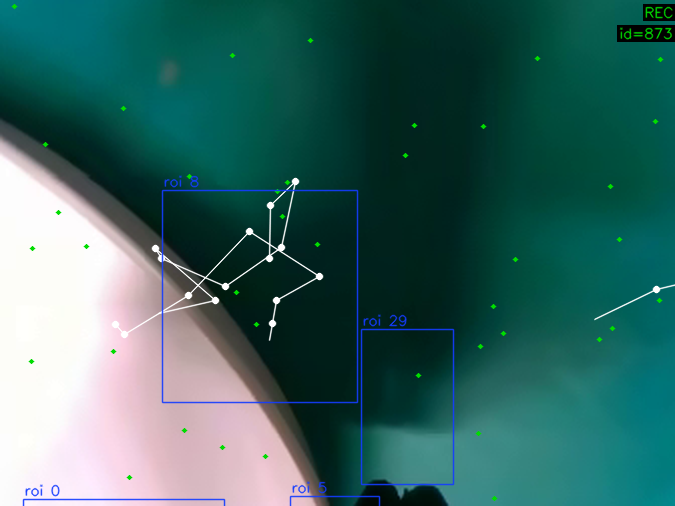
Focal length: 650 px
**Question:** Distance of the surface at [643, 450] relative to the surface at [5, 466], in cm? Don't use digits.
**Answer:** eleven centimetres

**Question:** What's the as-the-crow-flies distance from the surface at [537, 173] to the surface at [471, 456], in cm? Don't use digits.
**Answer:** five centimetres

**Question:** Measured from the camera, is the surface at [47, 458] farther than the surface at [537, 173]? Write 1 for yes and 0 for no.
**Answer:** 1

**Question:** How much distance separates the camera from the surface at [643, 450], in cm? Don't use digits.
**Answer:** ten centimetres

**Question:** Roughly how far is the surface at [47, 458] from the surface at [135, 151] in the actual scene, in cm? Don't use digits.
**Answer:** five centimetres

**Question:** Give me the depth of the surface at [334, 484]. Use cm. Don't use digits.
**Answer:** eleven centimetres

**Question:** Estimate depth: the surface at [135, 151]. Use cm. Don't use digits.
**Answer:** ten centimetres

